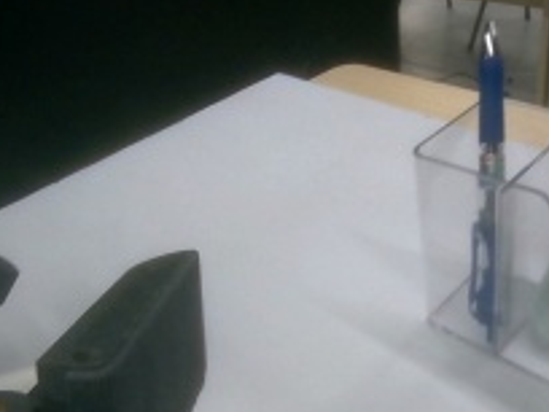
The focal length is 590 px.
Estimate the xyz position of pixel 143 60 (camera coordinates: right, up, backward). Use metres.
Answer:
(-0.223, 0.252, -1.075)

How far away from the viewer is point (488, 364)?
0.871 feet

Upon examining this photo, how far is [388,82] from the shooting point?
0.604m

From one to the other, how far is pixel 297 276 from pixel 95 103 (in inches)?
30.88

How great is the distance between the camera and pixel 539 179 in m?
0.236

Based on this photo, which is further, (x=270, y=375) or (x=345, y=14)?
(x=345, y=14)

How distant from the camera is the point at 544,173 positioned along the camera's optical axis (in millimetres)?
238

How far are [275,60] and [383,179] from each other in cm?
90.9

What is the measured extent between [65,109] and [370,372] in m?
0.854

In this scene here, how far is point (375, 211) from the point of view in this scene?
387 mm

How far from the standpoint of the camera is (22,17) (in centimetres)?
92.7

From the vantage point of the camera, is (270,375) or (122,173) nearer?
(270,375)

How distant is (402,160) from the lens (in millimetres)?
435

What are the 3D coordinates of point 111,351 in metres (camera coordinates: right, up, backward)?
(-0.019, -0.017, -0.069)

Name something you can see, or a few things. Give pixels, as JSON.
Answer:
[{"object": "holder", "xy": [534, 160]}]

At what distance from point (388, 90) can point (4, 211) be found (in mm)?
362

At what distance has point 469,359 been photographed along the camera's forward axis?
27.1 centimetres

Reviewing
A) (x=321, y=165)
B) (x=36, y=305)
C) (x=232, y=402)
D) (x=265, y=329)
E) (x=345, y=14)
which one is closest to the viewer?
(x=232, y=402)
